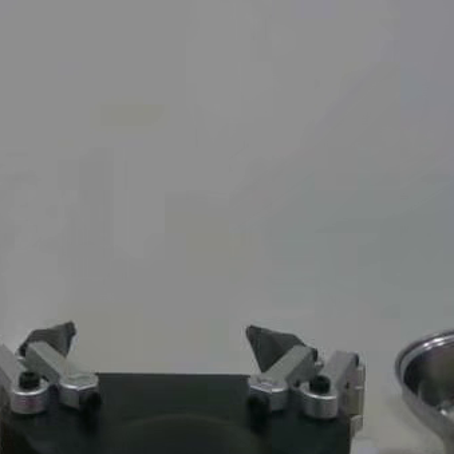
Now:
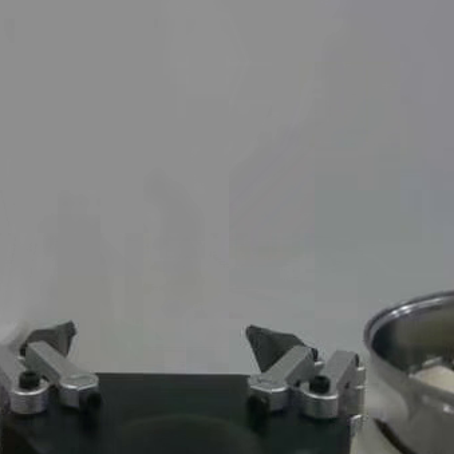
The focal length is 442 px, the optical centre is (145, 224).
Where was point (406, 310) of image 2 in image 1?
[439, 342]
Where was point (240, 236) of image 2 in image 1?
[263, 258]
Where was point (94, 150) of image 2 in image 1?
[117, 167]
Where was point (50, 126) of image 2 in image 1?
[74, 141]
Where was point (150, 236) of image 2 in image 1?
[171, 255]
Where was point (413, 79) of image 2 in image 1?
[444, 104]
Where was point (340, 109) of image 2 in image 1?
[369, 132]
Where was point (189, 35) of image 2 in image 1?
[217, 55]
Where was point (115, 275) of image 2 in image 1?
[134, 293]
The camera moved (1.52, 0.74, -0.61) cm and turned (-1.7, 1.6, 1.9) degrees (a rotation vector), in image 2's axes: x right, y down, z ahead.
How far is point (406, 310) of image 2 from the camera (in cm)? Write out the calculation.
Same point in image 1: (439, 342)
Lens distortion: small
Corrected for the turn = (439, 342) rotated by (1.7, -1.6, -1.9) degrees = (423, 317)
Parallax in x = 423 - 406 = 17 px
Pixels from centre = 423 - 145 = 278 px
Depth = (focal length * move right - pixels from centre * move ahead) / parallax = (442 * 1.52 - 278 * (-0.61)) / 17 = (671.84 - (-169.58)) / 17 = 841.42 / 17 = 49.5 cm
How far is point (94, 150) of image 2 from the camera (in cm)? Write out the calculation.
Same point in image 1: (117, 167)
Lens distortion: small
Corrected for the turn = (117, 167) rotated by (1.7, -1.6, -1.9) degrees = (102, 155)
Parallax in x = 102 - 94 = 8 px, too small to triangulate
Depth by eye ~ 71.0 cm
